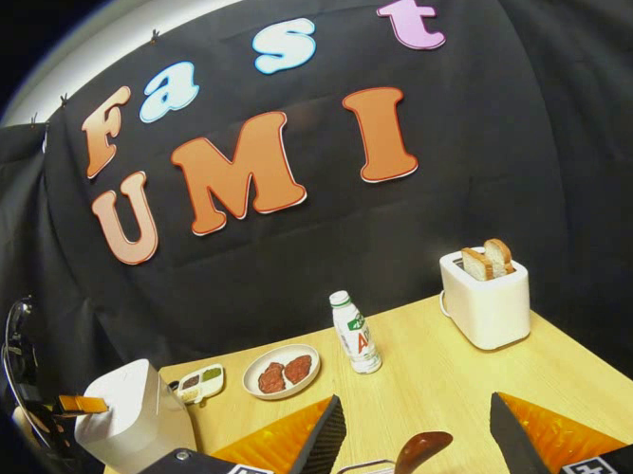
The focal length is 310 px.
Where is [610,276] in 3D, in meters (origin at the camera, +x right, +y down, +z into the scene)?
(0.807, 0.107, 0.551)

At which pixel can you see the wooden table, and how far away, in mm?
(446, 373), 451 mm

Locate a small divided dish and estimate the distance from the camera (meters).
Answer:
(204, 381), 0.714 meters

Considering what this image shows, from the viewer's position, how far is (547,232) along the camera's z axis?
76.6cm

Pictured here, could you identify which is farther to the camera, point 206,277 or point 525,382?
point 206,277

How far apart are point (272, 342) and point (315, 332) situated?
187mm

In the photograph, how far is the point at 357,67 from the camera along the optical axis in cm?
72.2

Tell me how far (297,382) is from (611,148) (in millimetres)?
1013

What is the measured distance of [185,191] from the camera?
835 millimetres

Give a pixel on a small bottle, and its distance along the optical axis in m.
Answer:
[356,331], 0.532 m

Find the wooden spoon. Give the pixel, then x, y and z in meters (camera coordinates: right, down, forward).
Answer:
[403,468], at (0.053, 0.214, 0.174)

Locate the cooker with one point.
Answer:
(133, 416)

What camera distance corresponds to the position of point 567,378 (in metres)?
0.29

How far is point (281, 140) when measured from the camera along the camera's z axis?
0.78 m

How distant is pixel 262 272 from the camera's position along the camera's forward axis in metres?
0.87

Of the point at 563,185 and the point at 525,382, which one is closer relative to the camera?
the point at 525,382

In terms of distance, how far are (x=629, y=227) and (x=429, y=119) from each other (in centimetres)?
64.4

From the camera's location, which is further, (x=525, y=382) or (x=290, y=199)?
(x=290, y=199)

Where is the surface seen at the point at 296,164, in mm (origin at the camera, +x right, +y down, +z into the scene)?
(-61, -216, 794)

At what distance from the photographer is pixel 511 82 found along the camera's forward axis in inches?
26.61

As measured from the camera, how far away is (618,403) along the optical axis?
19.2cm

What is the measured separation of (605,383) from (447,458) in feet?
0.89
